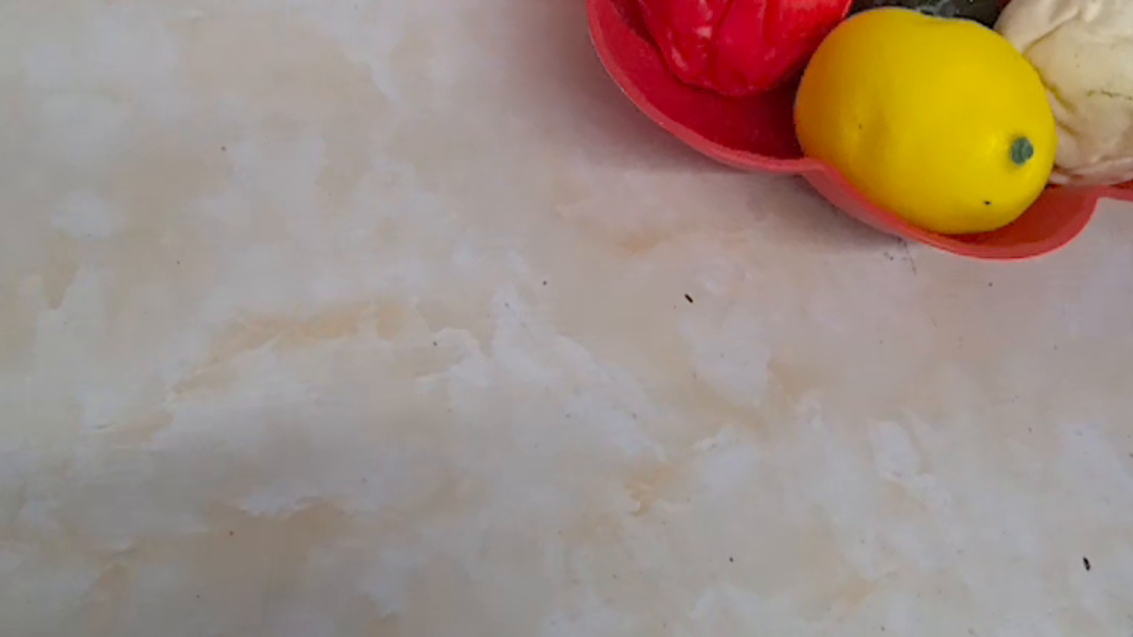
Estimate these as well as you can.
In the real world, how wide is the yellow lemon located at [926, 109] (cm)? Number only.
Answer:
7.1
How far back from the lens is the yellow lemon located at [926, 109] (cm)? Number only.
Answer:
27.4
